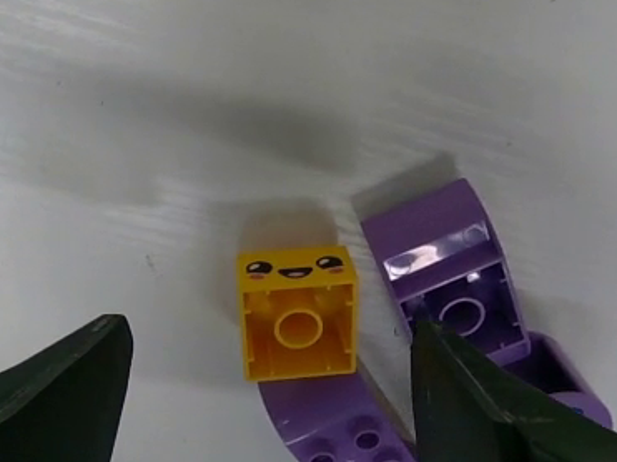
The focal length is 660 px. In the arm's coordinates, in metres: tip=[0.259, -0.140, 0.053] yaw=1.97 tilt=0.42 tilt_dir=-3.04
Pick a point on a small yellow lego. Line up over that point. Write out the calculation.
Small yellow lego: at (295, 291)
Where the gripper would land: (247, 281)
Gap right in the image: about 0.012 m
Gap up in the image: about -0.004 m
Image right, in the arm's axes = (cos(yaw), sin(yaw)) = (cos(1.97), sin(1.97)) = (-0.389, 0.921)
Image up, in the arm's axes = (-sin(yaw), cos(yaw)) = (-0.921, -0.389)
Move = gap right * image right + gap up * image up = 0.012 * (-0.389, 0.921) + (-0.004) * (-0.921, -0.389) = (-0.001, 0.013) m
Target = tip + move = (0.259, -0.140) + (-0.001, 0.013) = (0.258, -0.127) m
Distance to move = sqrt((-0.001)^2 + 0.013^2) = 0.013 m
Already lined up (within 0.02 m)? 0.013 < 0.02, so yes
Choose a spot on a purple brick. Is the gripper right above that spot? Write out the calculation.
Purple brick: at (336, 421)
Where the gripper would land: (247, 281)
Gap right in the image: about 0.026 m
Gap up in the image: about -0.050 m
Image right, in the arm's axes = (cos(yaw), sin(yaw)) = (cos(1.97), sin(1.97)) = (-0.389, 0.921)
Image up, in the arm's axes = (-sin(yaw), cos(yaw)) = (-0.921, -0.389)
Move = gap right * image right + gap up * image up = 0.026 * (-0.389, 0.921) + (-0.050) * (-0.921, -0.389) = (0.036, 0.043) m
Target = tip + move = (0.259, -0.140) + (0.036, 0.043) = (0.295, -0.097) m
Distance to move = sqrt(0.036^2 + 0.043^2) = 0.056 m
Lined up (within 0.02 m)? 0.056 >= 0.02, so no
